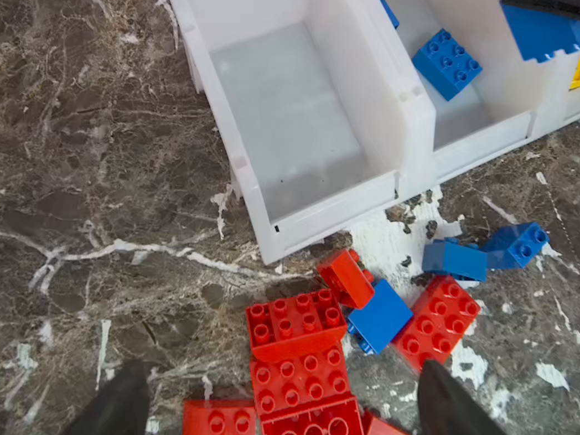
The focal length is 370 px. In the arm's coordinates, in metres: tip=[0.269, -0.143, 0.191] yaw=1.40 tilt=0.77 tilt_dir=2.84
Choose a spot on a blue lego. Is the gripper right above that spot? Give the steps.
Blue lego: at (443, 61)
Spot straight below the gripper: (252, 323)
Offset right in the image ~ 0.155 m
Offset up in the image ~ 0.188 m
Image right, in the arm's axes = (cos(yaw), sin(yaw)) = (cos(1.40), sin(1.40)) = (0.170, 0.985)
Image up, in the arm's axes = (-sin(yaw), cos(yaw)) = (-0.985, 0.170)
Move = offset right * image right + offset up * image up = 0.155 * (0.170, 0.985) + 0.188 * (-0.985, 0.170) = (-0.159, 0.185) m
Target = tip + move = (0.269, -0.143) + (-0.159, 0.185) = (0.110, 0.042) m
Distance to move = sqrt((-0.159)**2 + 0.185**2) = 0.244 m
Lined up (within 0.02 m)? 0.244 >= 0.02, so no
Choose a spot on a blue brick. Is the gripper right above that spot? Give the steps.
Blue brick: at (454, 259)
Spot straight below the gripper: (252, 323)
Offset right in the image ~ 0.141 m
Offset up in the image ~ 0.039 m
Image right, in the arm's axes = (cos(yaw), sin(yaw)) = (cos(1.40), sin(1.40)) = (0.170, 0.985)
Image up, in the arm's axes = (-sin(yaw), cos(yaw)) = (-0.985, 0.170)
Move = offset right * image right + offset up * image up = 0.141 * (0.170, 0.985) + 0.039 * (-0.985, 0.170) = (-0.014, 0.146) m
Target = tip + move = (0.269, -0.143) + (-0.014, 0.146) = (0.255, 0.003) m
Distance to move = sqrt((-0.014)**2 + 0.146**2) = 0.147 m
Lined up (within 0.02 m)? 0.147 >= 0.02, so no
